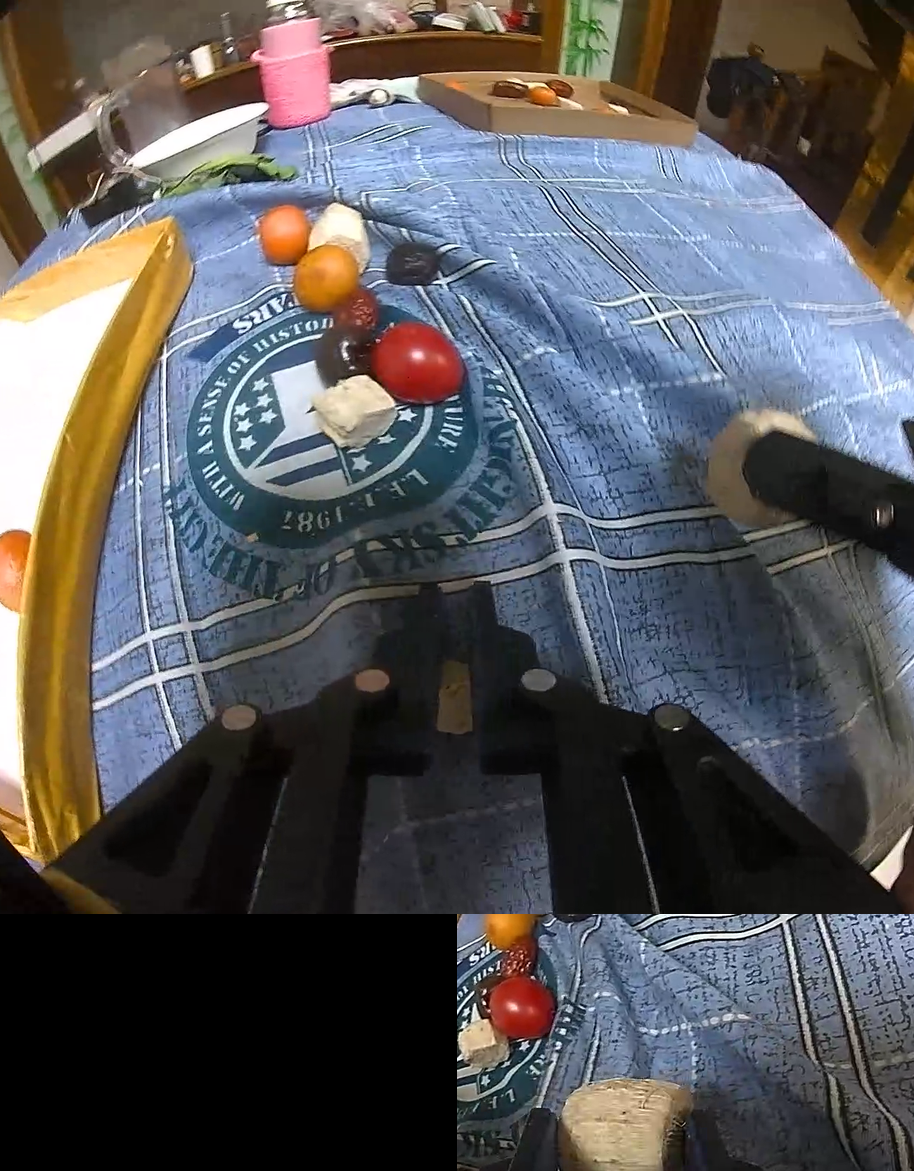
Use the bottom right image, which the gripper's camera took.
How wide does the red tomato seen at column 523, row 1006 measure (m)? 0.032 metres
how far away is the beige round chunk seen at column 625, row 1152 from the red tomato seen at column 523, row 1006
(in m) 0.123 metres
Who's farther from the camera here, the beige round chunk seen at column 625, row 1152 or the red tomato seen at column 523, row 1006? the red tomato
